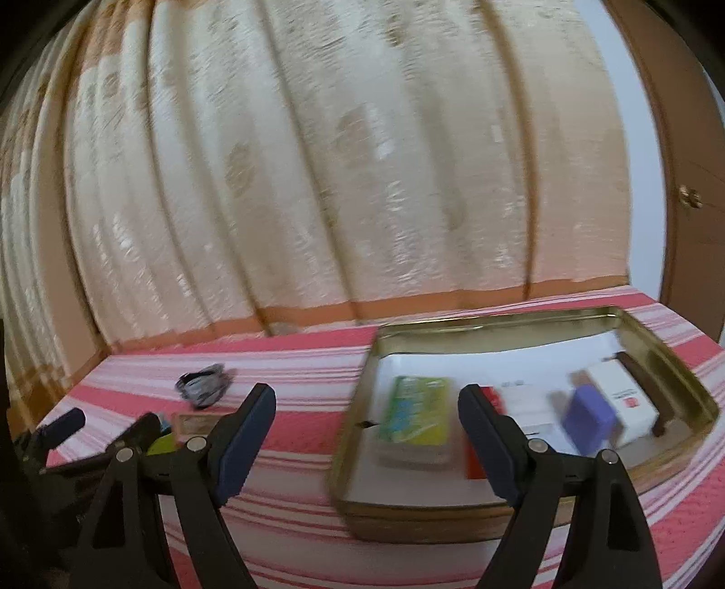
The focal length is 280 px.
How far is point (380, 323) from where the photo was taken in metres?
0.419

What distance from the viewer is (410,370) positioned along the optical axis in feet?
0.895

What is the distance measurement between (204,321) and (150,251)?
15.8 centimetres

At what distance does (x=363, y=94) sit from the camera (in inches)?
10.75

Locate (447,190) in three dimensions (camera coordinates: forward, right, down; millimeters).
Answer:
(343, 111, -165)

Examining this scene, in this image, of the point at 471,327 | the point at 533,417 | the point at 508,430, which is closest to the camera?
the point at 508,430

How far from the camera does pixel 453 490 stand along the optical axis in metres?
0.147

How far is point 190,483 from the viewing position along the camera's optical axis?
0.168ft

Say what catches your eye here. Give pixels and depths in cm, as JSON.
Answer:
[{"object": "tin", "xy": [362, 521], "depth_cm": 11.6}]

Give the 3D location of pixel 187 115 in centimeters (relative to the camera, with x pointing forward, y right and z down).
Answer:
(28.8, -28.1, -31.0)

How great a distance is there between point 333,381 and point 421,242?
0.212 m

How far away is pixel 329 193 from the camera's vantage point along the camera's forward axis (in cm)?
35.5

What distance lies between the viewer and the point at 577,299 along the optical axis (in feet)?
1.187

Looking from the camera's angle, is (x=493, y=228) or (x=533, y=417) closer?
(x=533, y=417)

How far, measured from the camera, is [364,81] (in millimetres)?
263

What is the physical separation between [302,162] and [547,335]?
0.363m

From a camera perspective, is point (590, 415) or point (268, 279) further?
point (268, 279)

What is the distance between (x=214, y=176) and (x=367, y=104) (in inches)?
10.26
